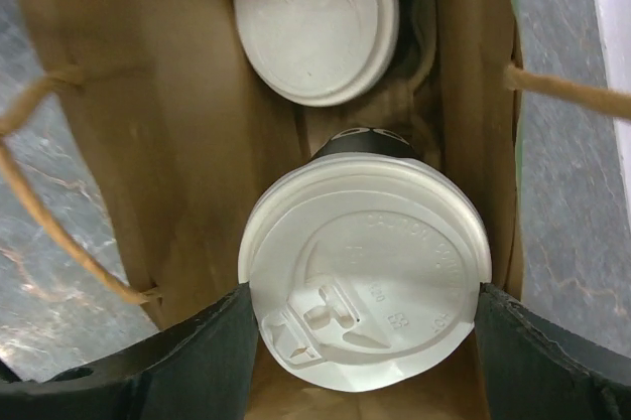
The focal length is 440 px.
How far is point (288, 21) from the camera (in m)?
0.224
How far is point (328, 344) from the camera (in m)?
0.151
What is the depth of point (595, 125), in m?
0.581
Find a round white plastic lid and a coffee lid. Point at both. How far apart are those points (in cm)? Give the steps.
Round white plastic lid: pixel (319, 44), depth ≈ 22.6 cm
Coffee lid: pixel (363, 262), depth ≈ 14.2 cm
Gap in the image plane ≈ 11.3 cm
Depth gap = 22.6 - 14.2 = 8.4 cm
Distance = sqrt(gap in the image plane^2 + depth gap^2) = sqrt(11.3^2 + 8.4^2) = 14.1 cm
